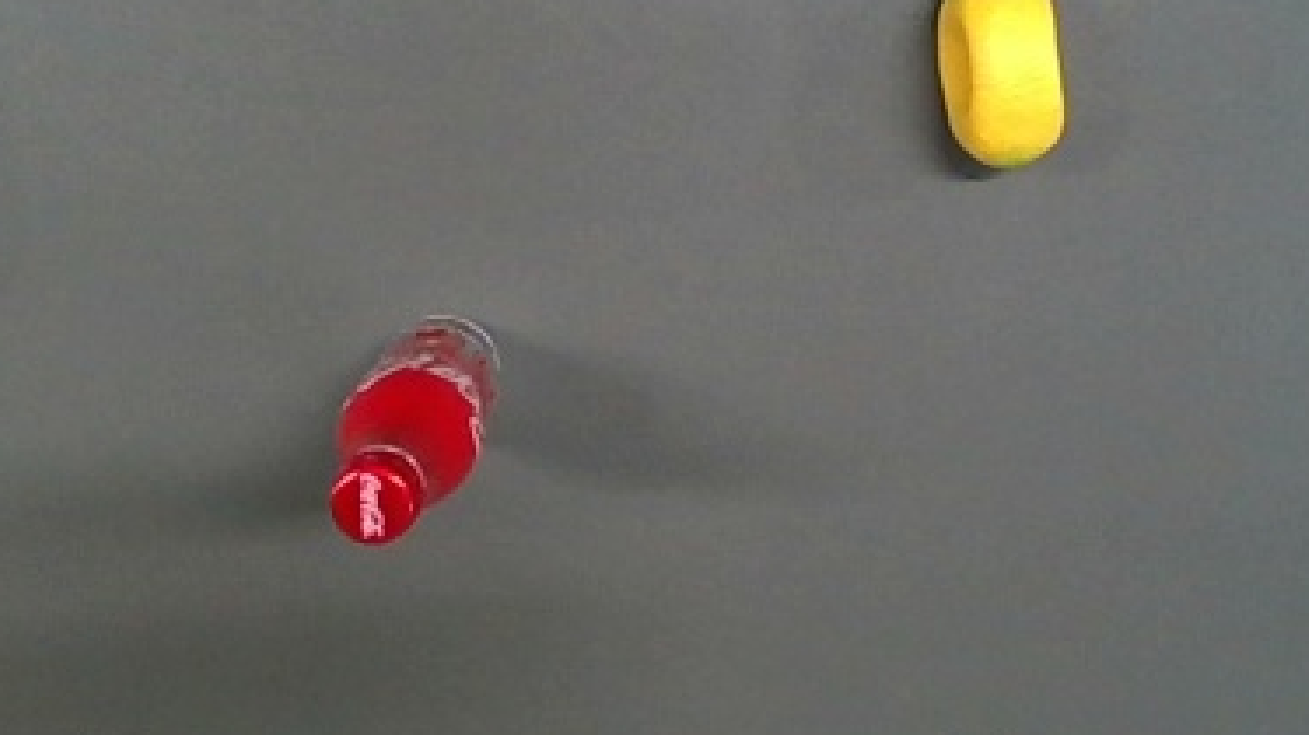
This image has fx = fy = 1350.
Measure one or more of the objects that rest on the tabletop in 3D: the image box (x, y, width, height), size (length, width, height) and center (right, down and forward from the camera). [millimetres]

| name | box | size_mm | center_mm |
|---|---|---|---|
| red soda bottle | [329, 315, 168, 231] | [45, 42, 190] | [-87, 11, 511] |

